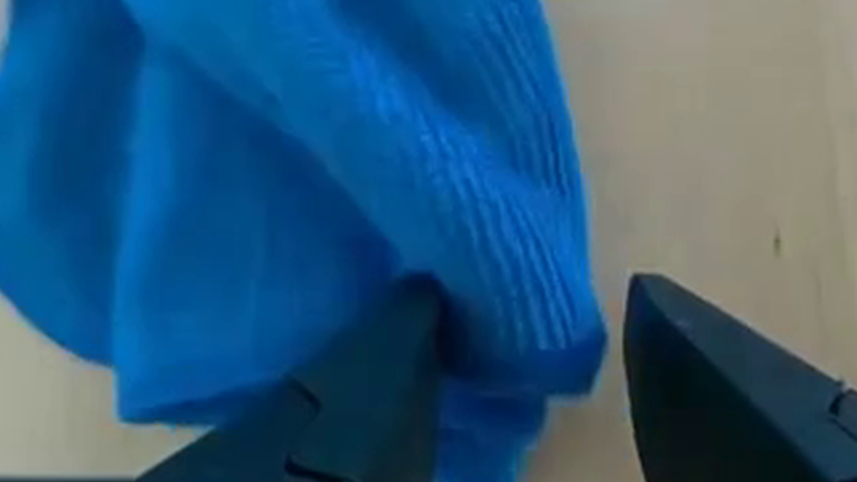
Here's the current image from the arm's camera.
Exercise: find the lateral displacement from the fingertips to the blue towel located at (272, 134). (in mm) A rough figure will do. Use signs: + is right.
-37
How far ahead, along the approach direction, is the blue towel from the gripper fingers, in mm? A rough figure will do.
21
